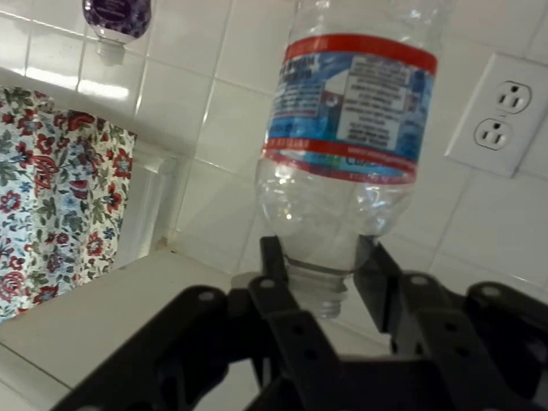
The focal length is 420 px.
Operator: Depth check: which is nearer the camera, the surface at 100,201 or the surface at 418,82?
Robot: The surface at 418,82 is closer.
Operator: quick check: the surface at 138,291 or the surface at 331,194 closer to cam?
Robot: The surface at 331,194 is nearer.
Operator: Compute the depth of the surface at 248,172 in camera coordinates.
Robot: About 552 millimeters.
